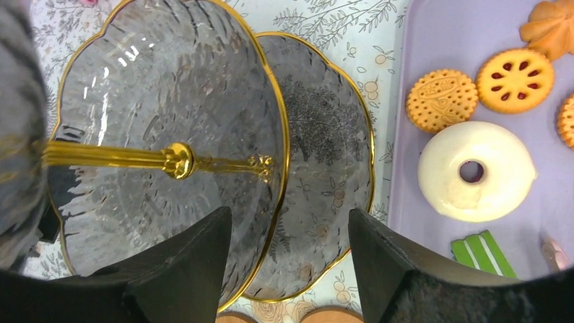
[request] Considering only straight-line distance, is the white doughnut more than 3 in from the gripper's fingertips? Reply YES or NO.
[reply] YES
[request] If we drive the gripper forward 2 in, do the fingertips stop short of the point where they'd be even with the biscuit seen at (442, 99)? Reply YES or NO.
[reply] YES
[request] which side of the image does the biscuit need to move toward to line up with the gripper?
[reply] Left
